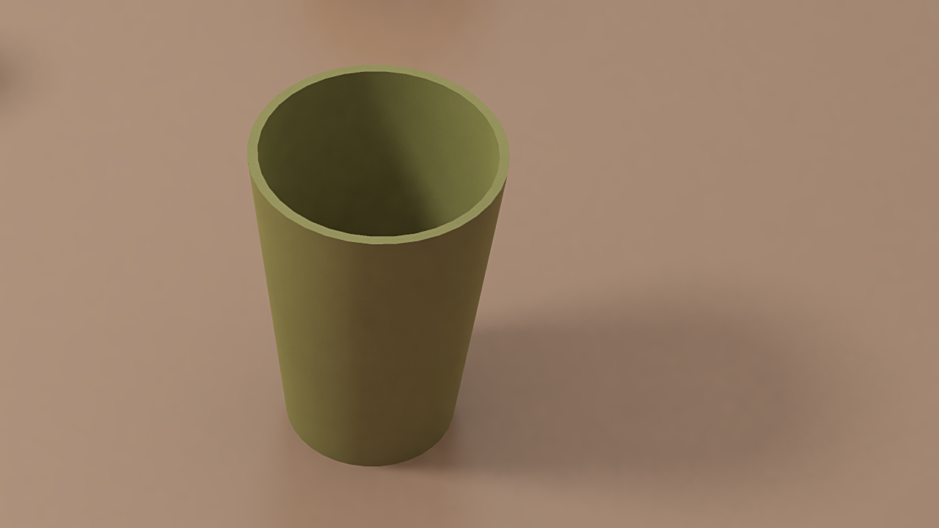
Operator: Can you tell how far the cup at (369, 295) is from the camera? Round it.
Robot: Approx. 83 cm
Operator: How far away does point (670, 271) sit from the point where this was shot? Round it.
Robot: Approx. 96 cm
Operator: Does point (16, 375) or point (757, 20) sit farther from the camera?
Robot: Point (757, 20)
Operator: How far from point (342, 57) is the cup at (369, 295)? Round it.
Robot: Approx. 22 cm
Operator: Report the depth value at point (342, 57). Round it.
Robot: Approx. 103 cm
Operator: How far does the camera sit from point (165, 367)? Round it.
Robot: Approx. 92 cm
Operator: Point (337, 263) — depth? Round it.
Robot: Approx. 82 cm
